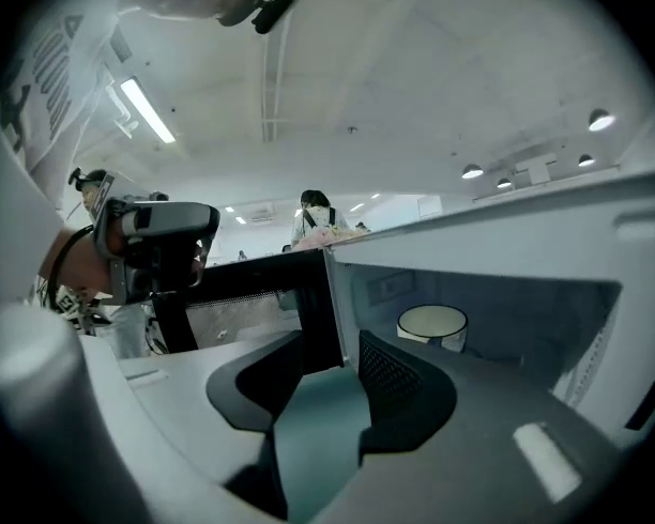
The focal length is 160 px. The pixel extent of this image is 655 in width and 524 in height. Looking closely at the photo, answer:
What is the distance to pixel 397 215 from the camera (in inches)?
233.32

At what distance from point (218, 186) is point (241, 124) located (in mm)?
1208

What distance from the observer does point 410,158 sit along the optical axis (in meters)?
3.43

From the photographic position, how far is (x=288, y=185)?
2.93m

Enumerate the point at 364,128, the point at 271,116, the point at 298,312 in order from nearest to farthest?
the point at 298,312
the point at 271,116
the point at 364,128

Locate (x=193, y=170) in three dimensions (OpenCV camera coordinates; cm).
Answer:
(-262.6, -174.4, 233.3)

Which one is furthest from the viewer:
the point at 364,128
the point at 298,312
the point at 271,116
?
the point at 364,128

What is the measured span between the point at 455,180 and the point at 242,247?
311.65 inches

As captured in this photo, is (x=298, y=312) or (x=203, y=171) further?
(x=203, y=171)

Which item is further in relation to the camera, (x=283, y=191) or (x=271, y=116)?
(x=283, y=191)

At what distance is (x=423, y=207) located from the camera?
5.21 meters

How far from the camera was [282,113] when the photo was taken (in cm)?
212.5

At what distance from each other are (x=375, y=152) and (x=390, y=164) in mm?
474

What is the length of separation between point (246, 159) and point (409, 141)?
372.8 centimetres

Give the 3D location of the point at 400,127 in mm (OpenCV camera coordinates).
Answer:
(1595, -2914, 2679)

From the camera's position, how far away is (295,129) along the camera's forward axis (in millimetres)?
2607

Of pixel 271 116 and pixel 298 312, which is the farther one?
pixel 271 116

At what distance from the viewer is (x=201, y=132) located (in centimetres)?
188.6

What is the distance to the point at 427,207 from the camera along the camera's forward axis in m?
5.06

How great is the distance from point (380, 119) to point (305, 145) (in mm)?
1637

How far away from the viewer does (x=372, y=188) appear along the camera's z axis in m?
3.43

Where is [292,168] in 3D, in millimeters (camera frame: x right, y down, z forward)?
(-696, -1848, 2875)

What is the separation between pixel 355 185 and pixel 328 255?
352.4cm
